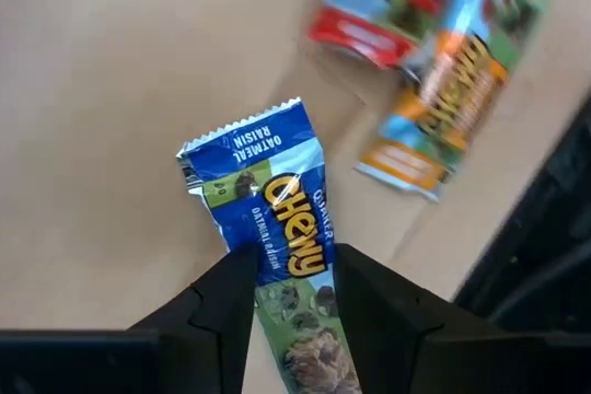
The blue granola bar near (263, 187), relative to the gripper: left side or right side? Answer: In the photo, the blue granola bar near (263, 187) is found to the left of the gripper.
